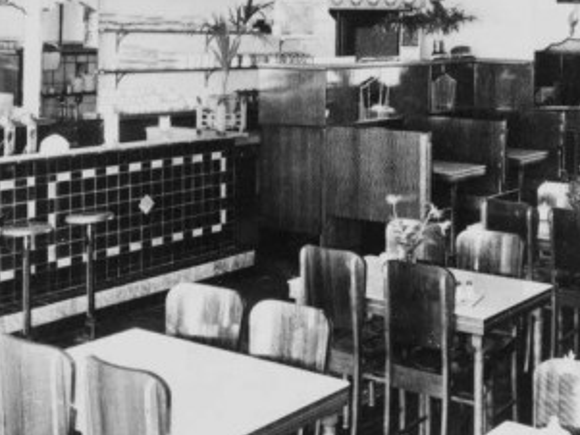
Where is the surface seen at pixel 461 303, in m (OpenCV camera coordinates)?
(0.77, 0.39, 4.66)

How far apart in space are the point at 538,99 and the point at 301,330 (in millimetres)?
7702

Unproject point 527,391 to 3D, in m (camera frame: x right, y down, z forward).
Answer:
(1.36, 1.00, 5.90)

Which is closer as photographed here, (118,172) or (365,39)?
(118,172)

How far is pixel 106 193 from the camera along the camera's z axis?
7.61 m

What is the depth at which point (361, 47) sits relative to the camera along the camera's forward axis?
39.4 ft

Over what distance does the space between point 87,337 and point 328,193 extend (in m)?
2.67

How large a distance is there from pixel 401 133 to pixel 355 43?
165 inches

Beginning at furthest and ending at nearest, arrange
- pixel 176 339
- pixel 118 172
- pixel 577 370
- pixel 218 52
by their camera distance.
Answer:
pixel 218 52 > pixel 118 172 > pixel 176 339 > pixel 577 370

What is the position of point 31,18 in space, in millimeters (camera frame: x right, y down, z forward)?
(-2355, -1830, 9728)

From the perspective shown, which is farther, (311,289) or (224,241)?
(224,241)

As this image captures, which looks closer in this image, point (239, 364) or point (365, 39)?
point (239, 364)

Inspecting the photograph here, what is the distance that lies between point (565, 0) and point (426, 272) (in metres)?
7.07

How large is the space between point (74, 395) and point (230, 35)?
8.26m

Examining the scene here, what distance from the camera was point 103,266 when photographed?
25.3 feet

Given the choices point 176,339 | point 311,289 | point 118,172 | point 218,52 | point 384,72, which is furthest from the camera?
point 218,52

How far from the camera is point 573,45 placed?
11.0 meters

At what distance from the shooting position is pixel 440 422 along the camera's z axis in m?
5.13

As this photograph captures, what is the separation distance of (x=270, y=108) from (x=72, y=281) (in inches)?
95.5

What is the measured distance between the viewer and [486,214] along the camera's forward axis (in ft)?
20.8

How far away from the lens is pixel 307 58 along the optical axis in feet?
39.8

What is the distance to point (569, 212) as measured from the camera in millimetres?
5895

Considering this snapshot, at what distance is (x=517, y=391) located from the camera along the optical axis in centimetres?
526
